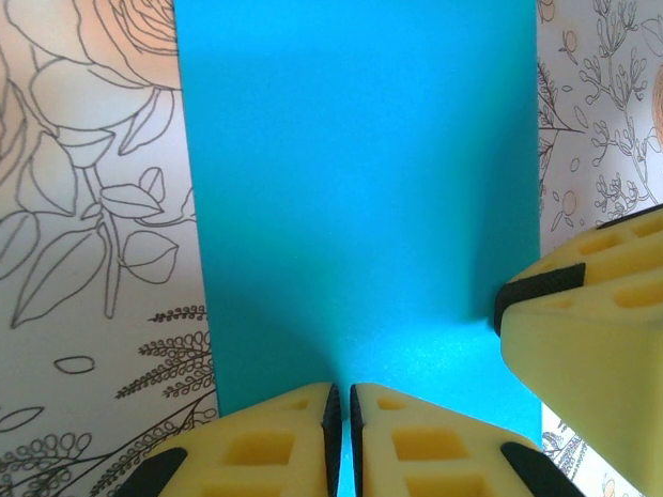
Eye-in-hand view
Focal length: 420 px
| measured depth of point x=572, y=448 | 6.3 inches. |
| measured depth of point x=32, y=169 | 2.4 inches. |
| measured depth of point x=482, y=247 | 4.5 inches. |
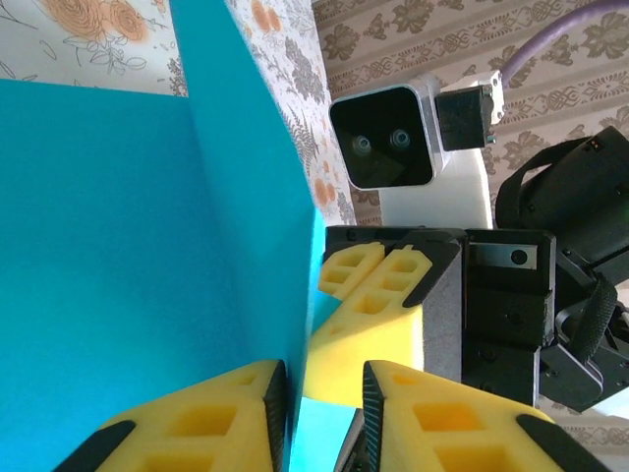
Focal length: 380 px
| measured depth of point x=487, y=323 | 6.1 inches. |
| measured depth of point x=429, y=299 | 4.6 inches. |
| measured depth of point x=611, y=174 | 7.1 inches. |
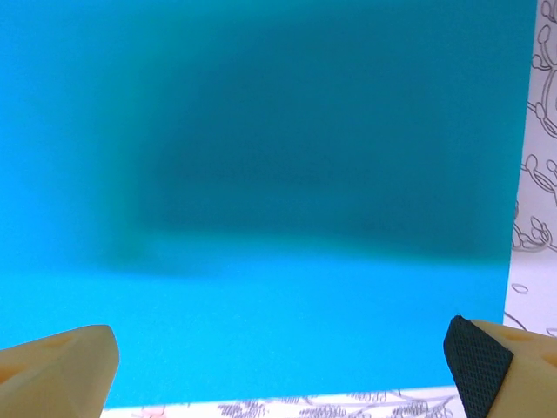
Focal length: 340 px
| measured depth of point x=201, y=107 | 4.4 inches. |
| measured depth of point x=137, y=76 | 4.3 inches. |
| measured depth of point x=455, y=168 | 4.7 inches. |
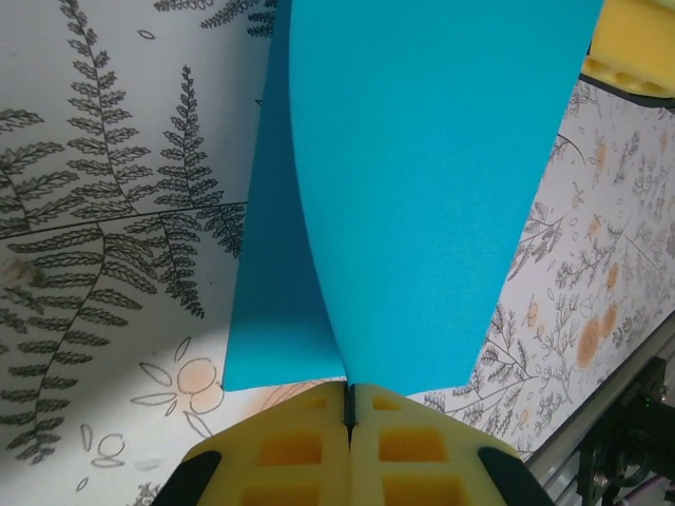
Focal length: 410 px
| measured depth of point x=63, y=443 | 3.6 inches. |
| measured depth of point x=577, y=271 | 10.6 inches. |
| measured depth of point x=109, y=175 | 3.5 inches. |
